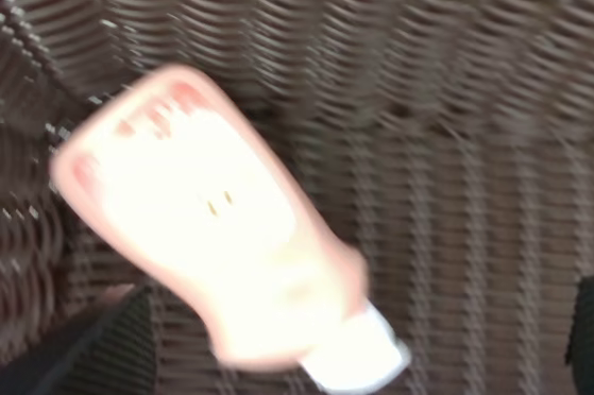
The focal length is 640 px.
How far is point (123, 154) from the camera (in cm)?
18.2
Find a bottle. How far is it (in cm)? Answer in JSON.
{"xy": [168, 172], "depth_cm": 18.3}
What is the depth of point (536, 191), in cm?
24.0
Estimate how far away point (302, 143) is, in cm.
22.8
